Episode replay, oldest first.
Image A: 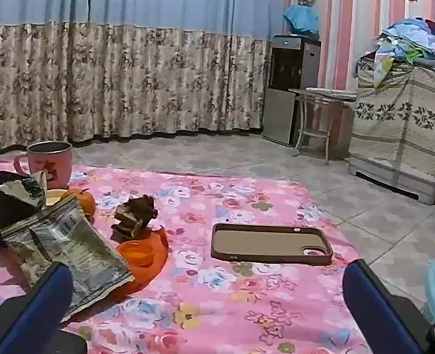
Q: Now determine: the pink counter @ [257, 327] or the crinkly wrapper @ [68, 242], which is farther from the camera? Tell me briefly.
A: The crinkly wrapper.
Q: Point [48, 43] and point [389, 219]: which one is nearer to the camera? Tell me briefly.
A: Point [389, 219] is nearer.
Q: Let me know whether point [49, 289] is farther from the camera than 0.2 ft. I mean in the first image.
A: yes
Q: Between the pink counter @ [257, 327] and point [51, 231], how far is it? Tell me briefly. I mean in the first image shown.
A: Roughly 0.7 ft.
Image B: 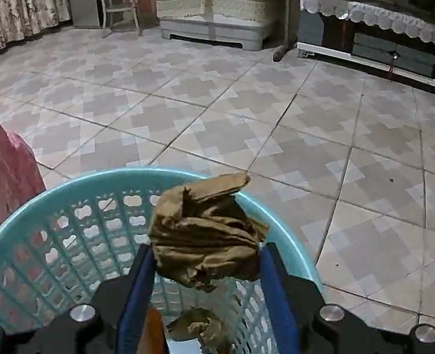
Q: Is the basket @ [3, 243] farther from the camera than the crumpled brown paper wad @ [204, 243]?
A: yes
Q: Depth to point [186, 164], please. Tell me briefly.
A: Roughly 3.5 ft.
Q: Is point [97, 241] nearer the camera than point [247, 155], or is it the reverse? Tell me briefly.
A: The closer one is point [97, 241].
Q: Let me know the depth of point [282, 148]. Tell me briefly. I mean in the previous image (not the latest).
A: About 9.4 ft from the camera.
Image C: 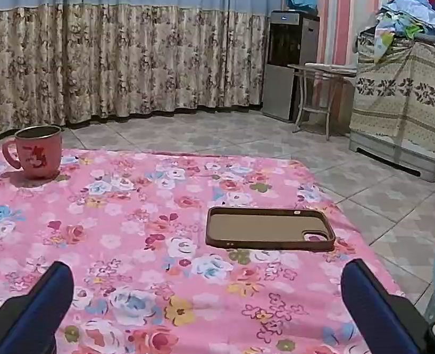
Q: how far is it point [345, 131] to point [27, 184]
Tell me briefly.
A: Best guess: 8.6 ft.
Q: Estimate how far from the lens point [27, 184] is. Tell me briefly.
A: Roughly 1.5 ft from the viewpoint.
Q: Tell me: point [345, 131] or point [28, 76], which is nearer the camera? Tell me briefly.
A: Point [28, 76] is closer to the camera.
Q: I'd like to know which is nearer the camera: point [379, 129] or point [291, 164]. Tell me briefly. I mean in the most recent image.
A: Point [291, 164] is the nearer one.
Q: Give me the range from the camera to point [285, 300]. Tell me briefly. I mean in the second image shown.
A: Roughly 0.3 ft.
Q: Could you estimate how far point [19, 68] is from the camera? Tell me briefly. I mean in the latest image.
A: 6.4 ft from the camera.
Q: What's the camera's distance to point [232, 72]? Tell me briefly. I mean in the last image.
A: Close to 9.8 ft.
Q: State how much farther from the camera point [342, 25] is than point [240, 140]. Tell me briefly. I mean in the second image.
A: Estimated 1.4 ft.
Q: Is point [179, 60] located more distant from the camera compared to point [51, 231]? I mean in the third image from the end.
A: yes
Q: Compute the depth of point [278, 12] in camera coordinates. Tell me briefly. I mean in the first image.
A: 10.0 ft.
